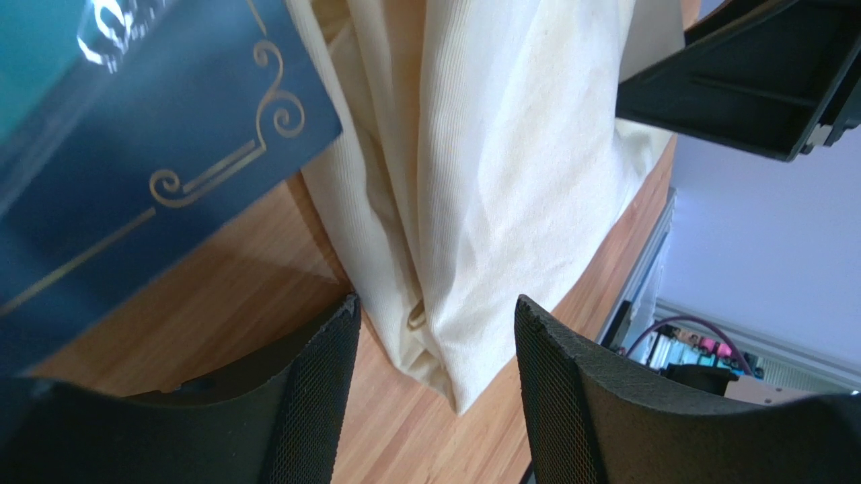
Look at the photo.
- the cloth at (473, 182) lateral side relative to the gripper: Right.
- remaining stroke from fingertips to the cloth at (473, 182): 22mm.
